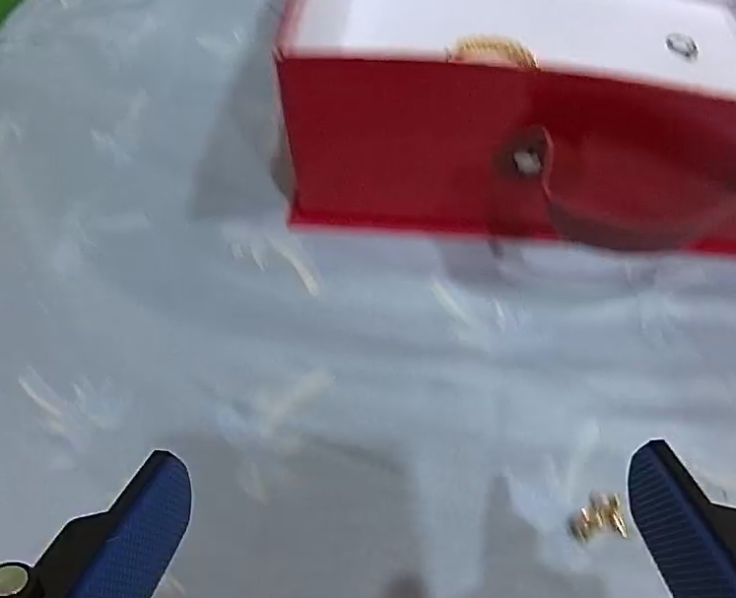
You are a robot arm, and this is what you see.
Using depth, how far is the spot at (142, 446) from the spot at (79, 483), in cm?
2.8
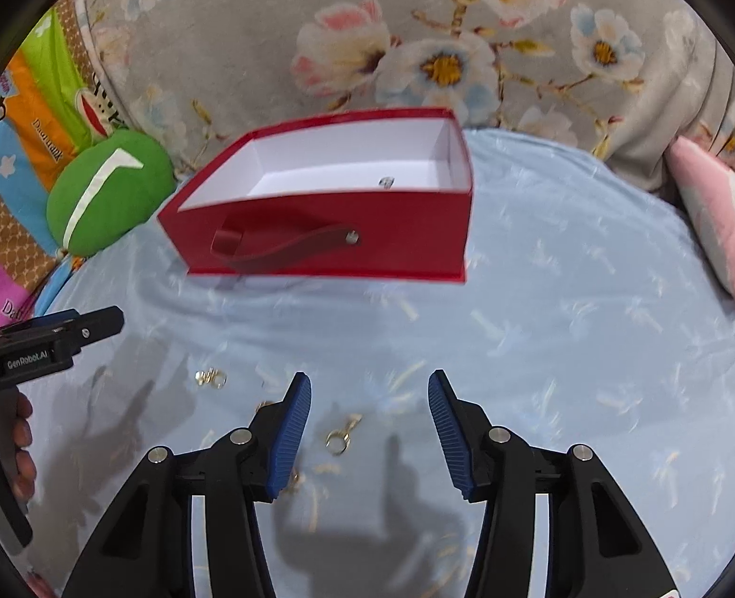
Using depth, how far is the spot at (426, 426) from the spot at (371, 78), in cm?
51.6
